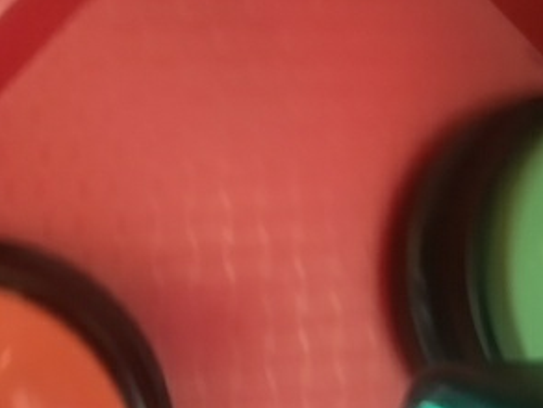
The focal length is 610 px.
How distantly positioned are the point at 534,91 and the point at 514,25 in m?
0.02

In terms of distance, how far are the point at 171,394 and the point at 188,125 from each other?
6.0 cm

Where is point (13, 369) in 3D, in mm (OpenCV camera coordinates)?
(-41, 27, 93)

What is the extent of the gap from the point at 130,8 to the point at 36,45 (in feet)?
0.08

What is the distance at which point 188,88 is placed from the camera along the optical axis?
0.454 feet

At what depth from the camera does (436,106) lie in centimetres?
15.3

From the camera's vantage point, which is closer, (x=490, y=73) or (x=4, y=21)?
(x=4, y=21)

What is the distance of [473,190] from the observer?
131mm

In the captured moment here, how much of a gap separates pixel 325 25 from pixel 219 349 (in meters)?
0.08

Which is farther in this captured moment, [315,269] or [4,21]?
[315,269]

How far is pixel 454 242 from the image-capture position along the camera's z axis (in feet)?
0.42

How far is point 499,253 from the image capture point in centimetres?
12.1

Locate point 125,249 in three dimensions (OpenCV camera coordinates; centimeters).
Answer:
(-3.1, 1.0, 13.1)

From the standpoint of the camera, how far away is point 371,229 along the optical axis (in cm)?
14.6

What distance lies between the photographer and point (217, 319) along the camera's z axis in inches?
5.31

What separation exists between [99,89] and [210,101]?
0.082 feet

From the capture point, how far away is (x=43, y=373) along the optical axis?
94 mm

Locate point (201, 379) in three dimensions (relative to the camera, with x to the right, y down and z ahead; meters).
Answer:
(-0.015, 0.038, 0.132)

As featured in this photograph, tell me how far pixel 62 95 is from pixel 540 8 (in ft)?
0.38

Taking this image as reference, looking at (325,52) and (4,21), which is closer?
(4,21)

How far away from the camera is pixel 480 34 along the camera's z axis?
15.8 cm
